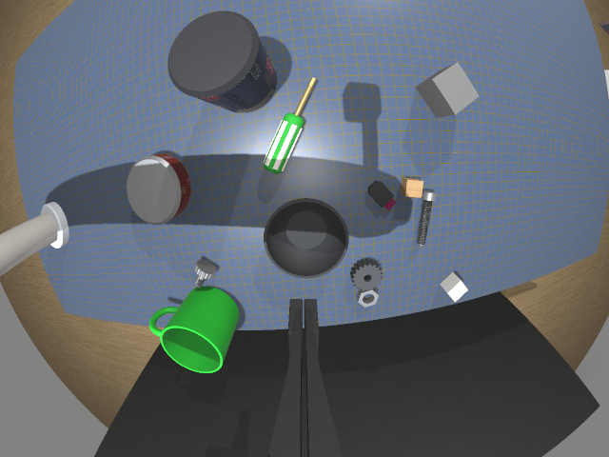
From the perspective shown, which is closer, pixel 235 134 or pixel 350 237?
pixel 235 134

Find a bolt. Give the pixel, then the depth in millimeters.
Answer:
[425, 215], 270 millimeters

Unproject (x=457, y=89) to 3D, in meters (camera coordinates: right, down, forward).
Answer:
(0.159, -0.145, 0.191)

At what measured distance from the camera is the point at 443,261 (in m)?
0.304

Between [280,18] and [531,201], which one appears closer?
[280,18]

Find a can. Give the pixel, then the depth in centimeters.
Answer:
(223,63), 13.6 centimeters

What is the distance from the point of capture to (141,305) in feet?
1.135

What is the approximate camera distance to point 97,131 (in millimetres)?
249

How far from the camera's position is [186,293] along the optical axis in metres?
0.331

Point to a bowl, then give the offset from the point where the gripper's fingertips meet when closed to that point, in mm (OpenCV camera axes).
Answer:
(305, 238), offset (2, -37, 154)

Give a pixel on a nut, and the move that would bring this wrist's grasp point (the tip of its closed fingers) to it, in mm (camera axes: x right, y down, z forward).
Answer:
(368, 299), offset (89, 49, 181)

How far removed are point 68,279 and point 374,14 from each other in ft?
2.337

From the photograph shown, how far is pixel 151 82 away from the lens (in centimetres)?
23.1

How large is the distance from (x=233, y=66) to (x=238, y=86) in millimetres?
16

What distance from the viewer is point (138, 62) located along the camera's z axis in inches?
8.63

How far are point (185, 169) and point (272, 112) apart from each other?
123 millimetres

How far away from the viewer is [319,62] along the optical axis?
8.94 inches

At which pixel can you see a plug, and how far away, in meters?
[382, 194], 0.267 meters

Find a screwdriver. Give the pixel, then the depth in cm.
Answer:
[286, 136], 23.6 cm

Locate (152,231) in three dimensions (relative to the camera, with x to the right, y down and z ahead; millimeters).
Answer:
(-215, 5, 299)

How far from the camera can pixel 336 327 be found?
2.650 feet

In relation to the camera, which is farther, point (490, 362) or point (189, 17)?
point (490, 362)

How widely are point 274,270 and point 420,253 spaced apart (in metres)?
0.195
